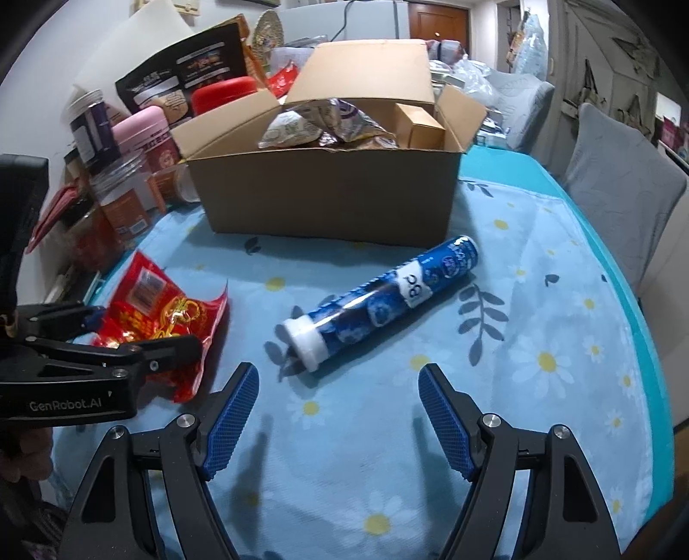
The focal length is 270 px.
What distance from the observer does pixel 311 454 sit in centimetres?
12.1

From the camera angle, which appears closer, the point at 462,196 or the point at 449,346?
the point at 449,346

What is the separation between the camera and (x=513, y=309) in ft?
0.539

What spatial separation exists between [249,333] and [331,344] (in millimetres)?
67

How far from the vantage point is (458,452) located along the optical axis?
6.8cm

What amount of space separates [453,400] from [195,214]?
13.28 inches

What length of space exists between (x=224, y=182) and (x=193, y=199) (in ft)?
0.439

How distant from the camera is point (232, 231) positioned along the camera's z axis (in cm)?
25.0

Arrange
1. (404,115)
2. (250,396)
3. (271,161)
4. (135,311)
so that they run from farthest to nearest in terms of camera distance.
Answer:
1. (404,115)
2. (271,161)
3. (135,311)
4. (250,396)

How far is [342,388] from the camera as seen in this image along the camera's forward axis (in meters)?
0.145

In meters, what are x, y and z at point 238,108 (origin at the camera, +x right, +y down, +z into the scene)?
(-0.125, -0.233, 0.257)

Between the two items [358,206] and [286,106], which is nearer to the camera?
[358,206]

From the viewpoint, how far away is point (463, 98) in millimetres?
170

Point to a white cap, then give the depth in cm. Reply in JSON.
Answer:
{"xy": [307, 344], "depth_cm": 13.7}

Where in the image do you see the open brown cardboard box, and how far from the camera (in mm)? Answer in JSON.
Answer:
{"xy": [327, 194], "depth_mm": 189}

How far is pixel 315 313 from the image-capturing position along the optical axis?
147mm

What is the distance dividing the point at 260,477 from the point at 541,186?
465mm

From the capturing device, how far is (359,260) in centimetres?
21.0

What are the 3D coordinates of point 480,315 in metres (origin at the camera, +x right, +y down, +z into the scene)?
(0.098, 0.015, 0.165)
